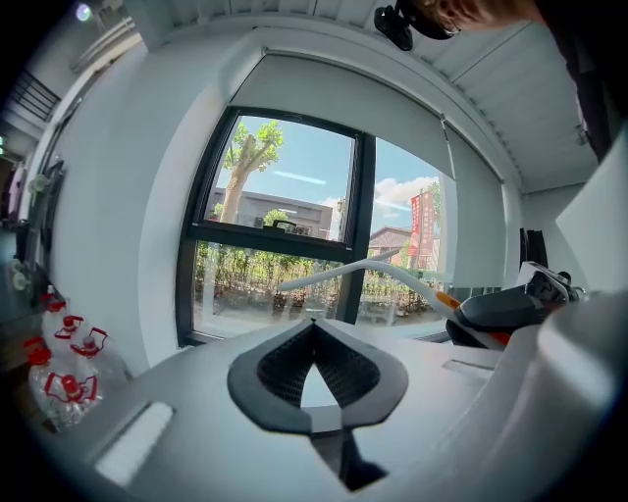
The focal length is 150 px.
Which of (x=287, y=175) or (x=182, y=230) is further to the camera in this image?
(x=287, y=175)

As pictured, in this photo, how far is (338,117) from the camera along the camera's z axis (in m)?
0.691

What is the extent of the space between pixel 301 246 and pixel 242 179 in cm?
49.0

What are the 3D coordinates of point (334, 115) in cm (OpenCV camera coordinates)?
(12.0, -76.6, 68.8)

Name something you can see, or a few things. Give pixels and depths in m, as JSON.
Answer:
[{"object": "squeegee", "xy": [391, 268], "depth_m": 0.160}]

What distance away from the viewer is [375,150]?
77.9cm

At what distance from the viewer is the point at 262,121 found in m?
0.734

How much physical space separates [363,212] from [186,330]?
118.9 centimetres

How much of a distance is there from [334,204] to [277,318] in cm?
73.2

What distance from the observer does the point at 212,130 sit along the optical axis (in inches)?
23.12

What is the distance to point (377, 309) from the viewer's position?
0.850 metres

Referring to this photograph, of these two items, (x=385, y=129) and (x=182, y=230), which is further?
(x=385, y=129)

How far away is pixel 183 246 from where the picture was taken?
0.589 m

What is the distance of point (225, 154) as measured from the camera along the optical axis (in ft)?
2.274

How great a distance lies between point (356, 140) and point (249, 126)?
670 mm

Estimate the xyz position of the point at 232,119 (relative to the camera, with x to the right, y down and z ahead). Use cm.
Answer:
(-48.0, -75.7, 64.6)

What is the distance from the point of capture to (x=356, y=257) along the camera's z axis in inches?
29.14
